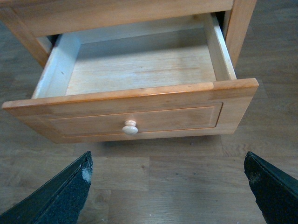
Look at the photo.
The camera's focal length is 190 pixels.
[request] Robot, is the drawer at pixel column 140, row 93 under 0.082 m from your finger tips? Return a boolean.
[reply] False
